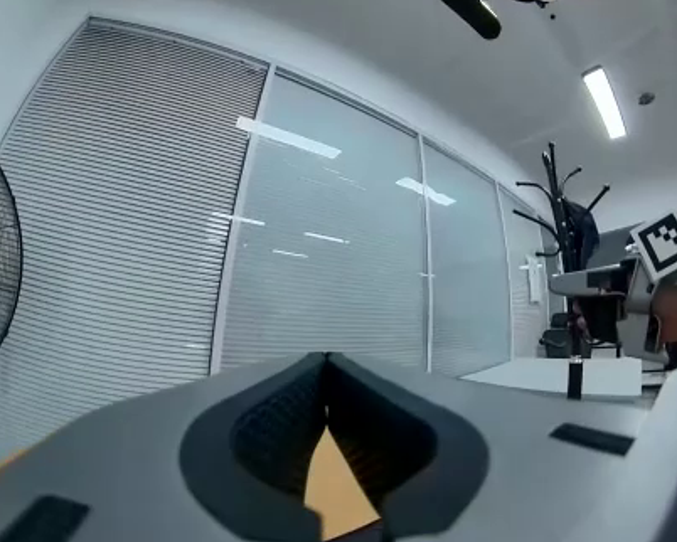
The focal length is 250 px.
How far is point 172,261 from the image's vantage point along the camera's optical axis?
82.1 cm

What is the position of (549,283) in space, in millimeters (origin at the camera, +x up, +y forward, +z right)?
(-226, 2609, 2515)

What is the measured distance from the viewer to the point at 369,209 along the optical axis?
4.272 ft

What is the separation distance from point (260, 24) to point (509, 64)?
2384 mm

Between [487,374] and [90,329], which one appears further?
[487,374]

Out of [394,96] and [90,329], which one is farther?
[394,96]

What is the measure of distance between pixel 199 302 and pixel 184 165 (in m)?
0.549

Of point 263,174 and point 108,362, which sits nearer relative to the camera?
point 108,362

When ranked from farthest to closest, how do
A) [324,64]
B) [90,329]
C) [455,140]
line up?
[455,140] → [324,64] → [90,329]

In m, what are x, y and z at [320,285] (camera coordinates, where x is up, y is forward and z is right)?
(-0.064, 1.115, -0.077)

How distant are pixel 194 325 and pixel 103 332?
33.2cm

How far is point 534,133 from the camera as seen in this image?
2.822m

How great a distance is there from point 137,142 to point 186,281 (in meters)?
0.610

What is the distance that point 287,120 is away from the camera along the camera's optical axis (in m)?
1.101

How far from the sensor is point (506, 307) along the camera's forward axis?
1.955 m

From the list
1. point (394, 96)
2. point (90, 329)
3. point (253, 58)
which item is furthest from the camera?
point (394, 96)

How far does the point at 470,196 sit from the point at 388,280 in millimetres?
1162

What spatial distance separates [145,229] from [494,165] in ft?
9.453

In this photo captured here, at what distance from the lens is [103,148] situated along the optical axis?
2.234 ft

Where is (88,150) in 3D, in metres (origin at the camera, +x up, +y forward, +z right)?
(0.435, 0.647, -0.971)

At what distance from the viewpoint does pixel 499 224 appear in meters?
2.058

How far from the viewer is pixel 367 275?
125.0cm

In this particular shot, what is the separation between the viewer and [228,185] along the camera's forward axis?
94.4cm
